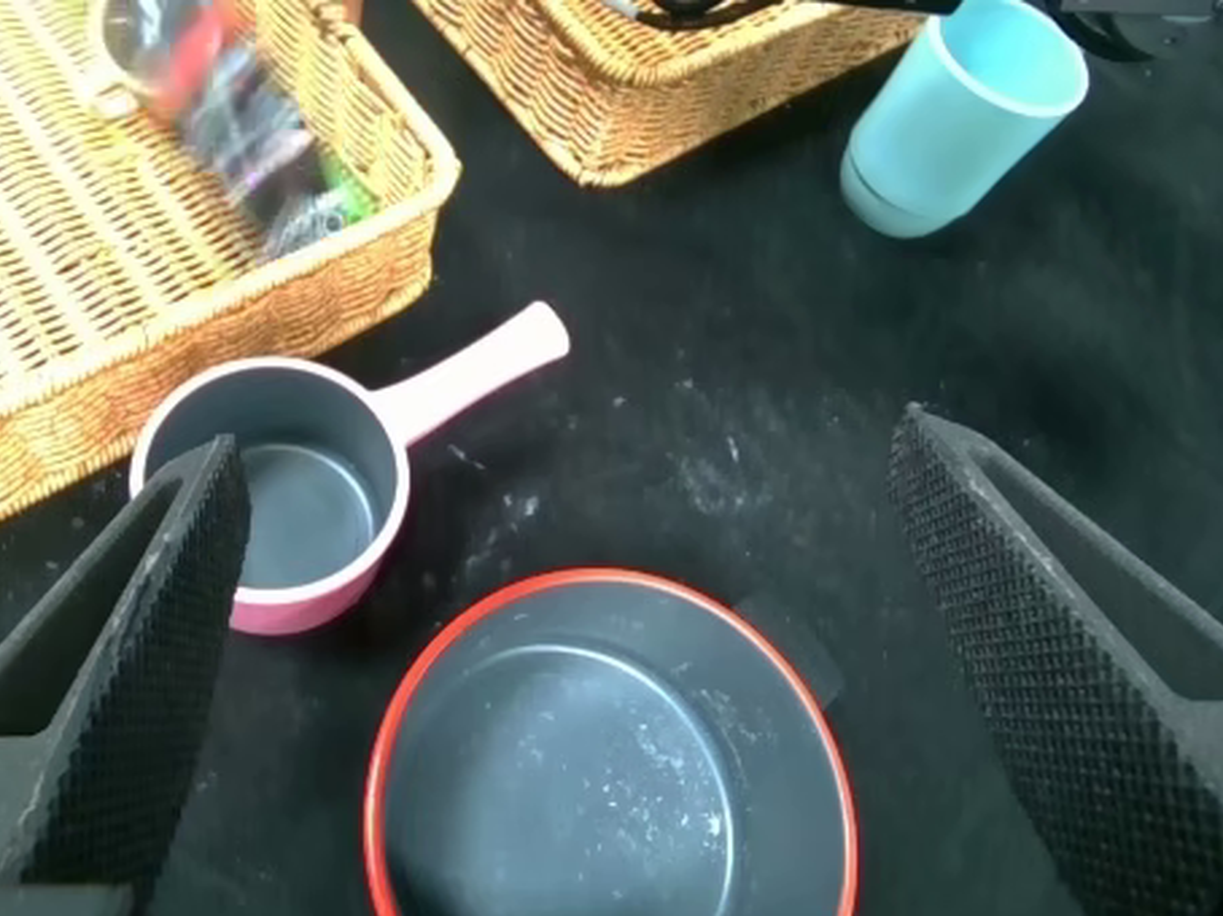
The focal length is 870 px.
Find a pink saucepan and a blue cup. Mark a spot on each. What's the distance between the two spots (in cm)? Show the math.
Pink saucepan: at (327, 432), depth ≈ 32.8 cm
Blue cup: at (941, 144), depth ≈ 40.7 cm
Gap across the image ≈ 30.7 cm
Depth gap = 40.7 - 32.8 = 7.9 cm
Total distance = sqrt(gap across the image^2 + depth gap^2) = sqrt(30.7^2 + 7.9^2) = 31.7 cm
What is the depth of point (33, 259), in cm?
35.0
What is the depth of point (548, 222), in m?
0.423
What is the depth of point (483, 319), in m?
0.391
